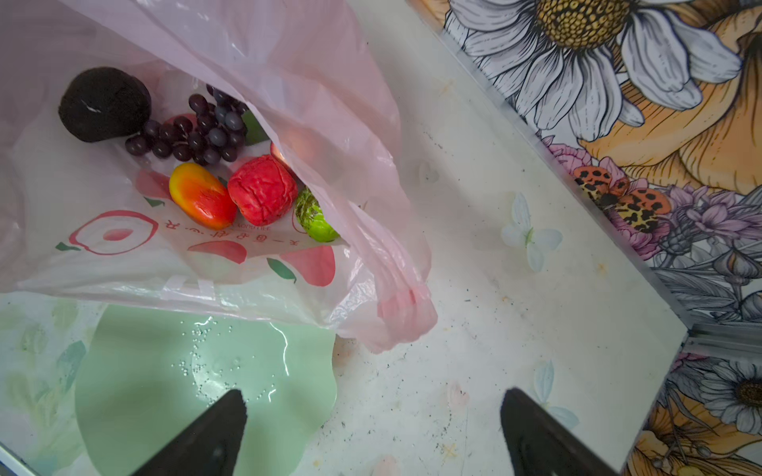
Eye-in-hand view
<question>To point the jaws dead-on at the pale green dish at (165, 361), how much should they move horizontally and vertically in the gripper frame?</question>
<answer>Move 22.4 cm to the left and 14.2 cm down.</answer>
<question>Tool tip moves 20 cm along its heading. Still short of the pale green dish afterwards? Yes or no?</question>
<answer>no</answer>
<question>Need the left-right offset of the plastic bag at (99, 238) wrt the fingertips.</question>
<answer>Estimate: 22.1 cm to the left.</answer>
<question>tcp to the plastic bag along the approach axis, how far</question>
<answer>Something like 14.0 cm.</answer>
